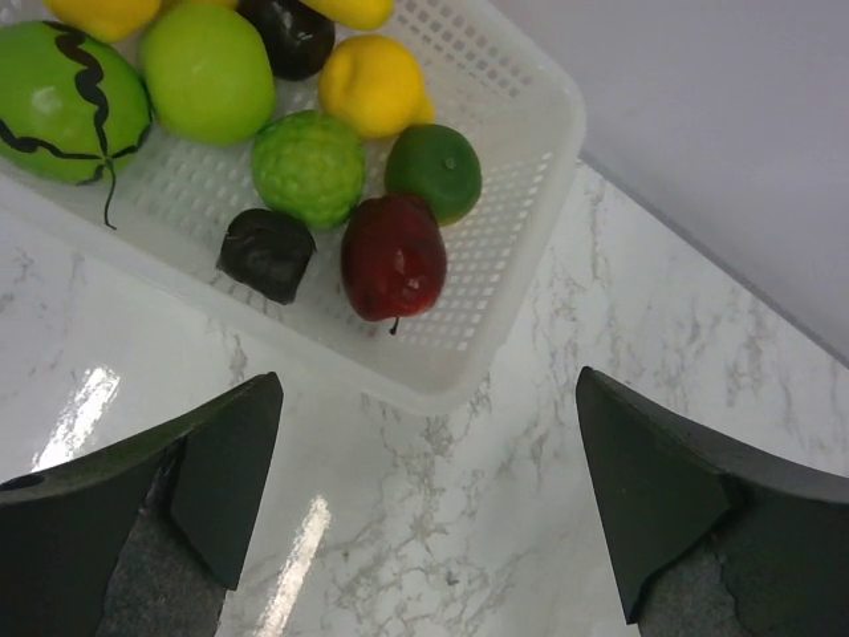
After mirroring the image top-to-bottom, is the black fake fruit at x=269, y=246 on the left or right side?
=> left
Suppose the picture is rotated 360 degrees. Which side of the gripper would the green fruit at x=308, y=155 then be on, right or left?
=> left
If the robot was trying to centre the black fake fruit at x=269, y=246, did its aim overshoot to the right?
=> yes
